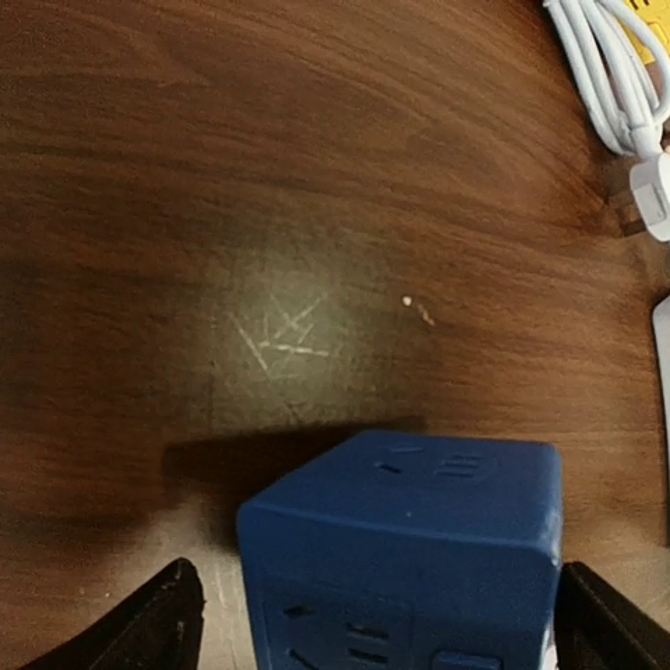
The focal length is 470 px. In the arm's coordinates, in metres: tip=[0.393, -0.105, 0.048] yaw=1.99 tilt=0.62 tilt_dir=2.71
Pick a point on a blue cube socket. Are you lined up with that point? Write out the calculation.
Blue cube socket: pixel (404, 552)
Going straight down, the gripper lands at: (378, 592)
Gap right in the image ≈ -0.005 m (measured parallel to the ground, though from here the point appears right of the landing spot)
Gap up in the image ≈ 0.019 m
Image right, in the arm's axes = (cos(yaw), sin(yaw)) = (cos(1.99), sin(1.99)) = (-0.407, 0.913)
Image up, in the arm's axes = (-sin(yaw), cos(yaw)) = (-0.913, -0.407)
Move = gap right × image right + gap up × image up = -0.005 × (-0.407, 0.913) + 0.019 × (-0.913, -0.407) = (-0.015, -0.012) m
Target = tip + move = (0.393, -0.105) + (-0.015, -0.012) = (0.378, -0.117) m
Length of the move = √((-0.015)² + (-0.012)²) = 0.019 m
Lined up (within 0.02 m)? 0.019 < 0.02, so yes
